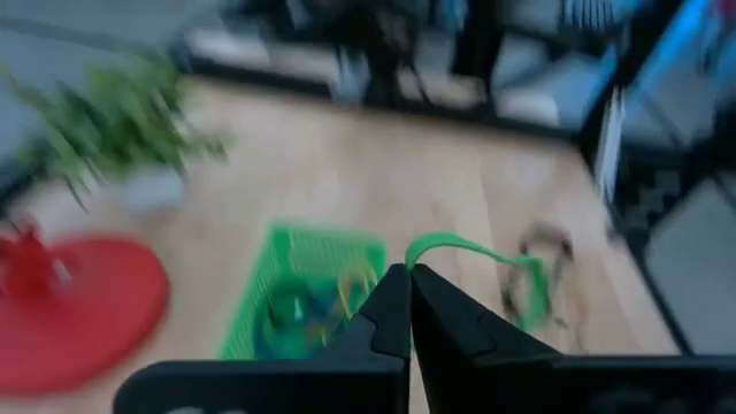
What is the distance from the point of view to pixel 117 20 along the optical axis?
8.918 ft

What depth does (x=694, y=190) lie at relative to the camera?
0.658 metres

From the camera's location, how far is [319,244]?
36.3 centimetres

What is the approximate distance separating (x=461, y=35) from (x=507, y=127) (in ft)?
1.568

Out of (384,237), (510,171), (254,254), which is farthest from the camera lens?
(510,171)

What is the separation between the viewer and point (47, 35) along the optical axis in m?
2.395

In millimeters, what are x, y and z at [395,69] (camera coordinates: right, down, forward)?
(39, -233, 612)

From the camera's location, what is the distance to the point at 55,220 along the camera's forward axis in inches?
15.30

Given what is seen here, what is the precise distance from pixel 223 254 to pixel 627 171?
2.183 feet

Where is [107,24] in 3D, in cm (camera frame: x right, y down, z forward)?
(-189.5, -134.0, 264.7)

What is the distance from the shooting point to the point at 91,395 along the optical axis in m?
0.280

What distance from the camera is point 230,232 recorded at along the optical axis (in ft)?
1.345

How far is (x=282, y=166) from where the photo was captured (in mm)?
503

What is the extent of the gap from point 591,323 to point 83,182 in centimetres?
50.6

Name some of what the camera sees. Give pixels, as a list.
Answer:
- thin green band [536,290]

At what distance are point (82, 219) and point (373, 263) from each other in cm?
31.5

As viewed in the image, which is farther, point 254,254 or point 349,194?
point 349,194
